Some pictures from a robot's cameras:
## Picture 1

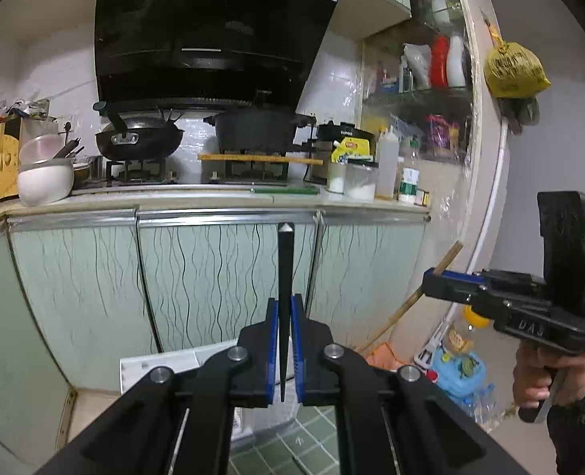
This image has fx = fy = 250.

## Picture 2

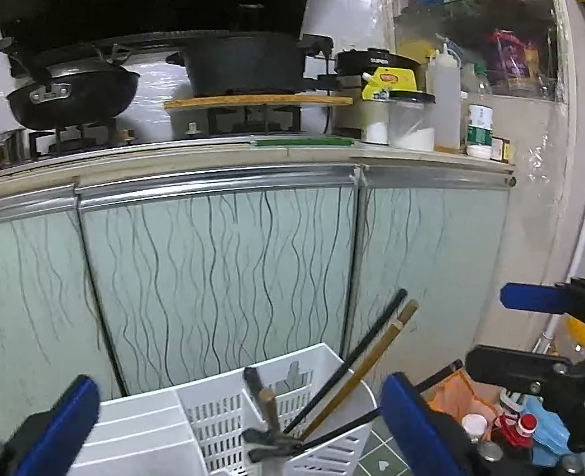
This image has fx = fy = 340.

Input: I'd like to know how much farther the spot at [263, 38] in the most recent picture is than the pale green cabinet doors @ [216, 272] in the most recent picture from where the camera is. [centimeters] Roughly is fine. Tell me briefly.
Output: Estimated 11 centimetres.
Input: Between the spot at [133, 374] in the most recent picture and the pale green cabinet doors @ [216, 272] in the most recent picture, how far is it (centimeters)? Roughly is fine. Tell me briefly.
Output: I'd say 26 centimetres.
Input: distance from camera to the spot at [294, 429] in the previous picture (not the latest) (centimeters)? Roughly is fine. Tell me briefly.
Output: I'd estimate 34 centimetres.
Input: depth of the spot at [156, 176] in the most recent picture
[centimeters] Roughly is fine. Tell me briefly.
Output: The depth is 47 centimetres.
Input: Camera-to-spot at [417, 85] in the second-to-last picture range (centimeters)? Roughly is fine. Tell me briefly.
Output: Roughly 78 centimetres.
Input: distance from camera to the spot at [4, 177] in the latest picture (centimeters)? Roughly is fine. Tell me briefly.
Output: Looks like 41 centimetres.
